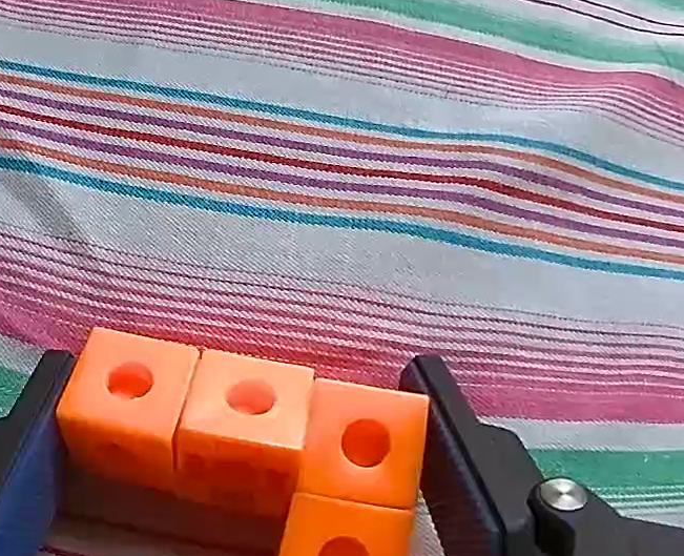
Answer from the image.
Tell me which of pixel (248, 189) and pixel (249, 482) is more distant from the lens.
Answer: Pixel (248, 189).
What distance is pixel (451, 455) from the camera at?
Answer: About 98 millimetres.
What's the 3D distance pixel (492, 181) to pixel (451, 455)?
Answer: About 79 millimetres.
